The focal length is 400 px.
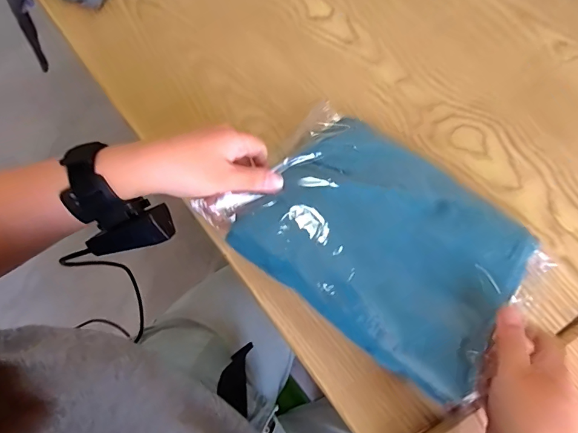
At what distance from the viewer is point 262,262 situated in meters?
0.334

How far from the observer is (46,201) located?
0.983 feet

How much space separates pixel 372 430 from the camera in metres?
0.340

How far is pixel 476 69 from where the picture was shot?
0.474 metres

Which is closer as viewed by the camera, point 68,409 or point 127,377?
point 68,409

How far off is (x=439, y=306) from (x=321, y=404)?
33.4cm

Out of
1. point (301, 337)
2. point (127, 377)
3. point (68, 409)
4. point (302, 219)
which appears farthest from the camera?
point (301, 337)

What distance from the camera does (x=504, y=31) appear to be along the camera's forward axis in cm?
49.6

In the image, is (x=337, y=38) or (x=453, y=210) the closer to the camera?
(x=453, y=210)

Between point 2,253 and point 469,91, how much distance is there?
19.28 inches

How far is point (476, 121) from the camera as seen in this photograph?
17.57 inches

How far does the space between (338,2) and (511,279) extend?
38.0 centimetres

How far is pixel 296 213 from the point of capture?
1.103ft

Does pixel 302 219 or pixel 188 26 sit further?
pixel 188 26

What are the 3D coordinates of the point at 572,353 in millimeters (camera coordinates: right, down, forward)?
(253, 122, 358)

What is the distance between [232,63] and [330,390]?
14.33 inches

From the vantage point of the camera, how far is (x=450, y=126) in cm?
44.4

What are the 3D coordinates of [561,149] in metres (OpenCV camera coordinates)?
(0.294, -0.072, 0.431)

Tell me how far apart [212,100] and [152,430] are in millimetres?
341

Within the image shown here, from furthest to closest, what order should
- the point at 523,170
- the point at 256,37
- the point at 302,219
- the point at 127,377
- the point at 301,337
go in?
the point at 256,37 → the point at 523,170 → the point at 301,337 → the point at 302,219 → the point at 127,377

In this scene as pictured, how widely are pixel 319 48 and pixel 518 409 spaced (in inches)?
15.95

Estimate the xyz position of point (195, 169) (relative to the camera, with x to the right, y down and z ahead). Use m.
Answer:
(-0.075, -0.037, 0.320)

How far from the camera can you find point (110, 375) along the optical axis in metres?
0.220
